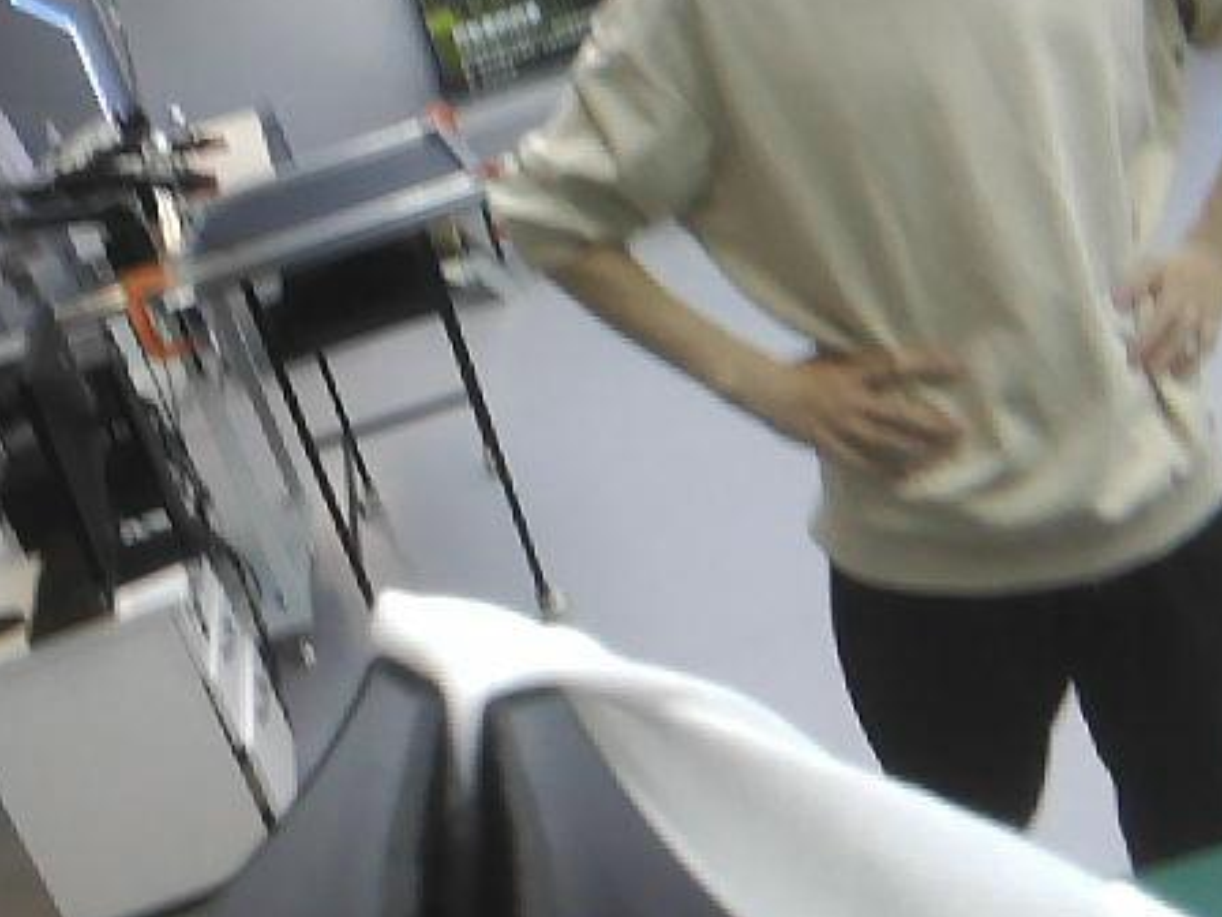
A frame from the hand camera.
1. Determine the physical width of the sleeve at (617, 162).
12.1 cm
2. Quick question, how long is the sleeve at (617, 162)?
19.5 cm
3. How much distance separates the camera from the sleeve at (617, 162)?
96.8 cm
